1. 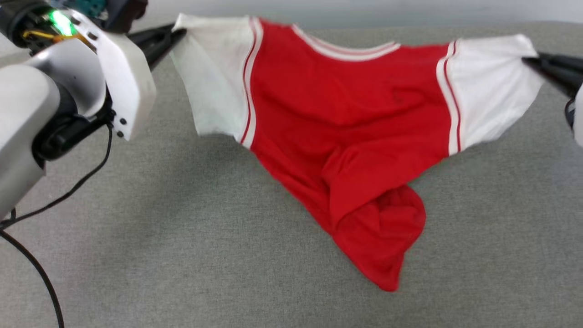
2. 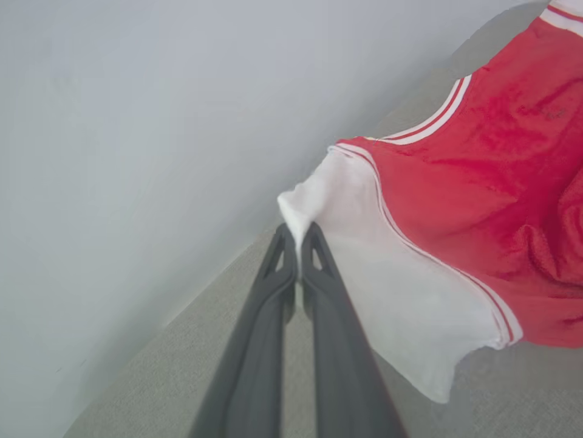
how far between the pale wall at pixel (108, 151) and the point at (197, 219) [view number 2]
about 17.2 cm
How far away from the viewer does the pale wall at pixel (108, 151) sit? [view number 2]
about 38.4 cm
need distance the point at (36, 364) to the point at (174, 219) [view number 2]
about 34.4 cm
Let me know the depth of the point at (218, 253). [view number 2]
about 58.2 cm
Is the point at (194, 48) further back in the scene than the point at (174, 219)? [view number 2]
no
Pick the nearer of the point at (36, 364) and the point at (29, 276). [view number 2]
the point at (29, 276)
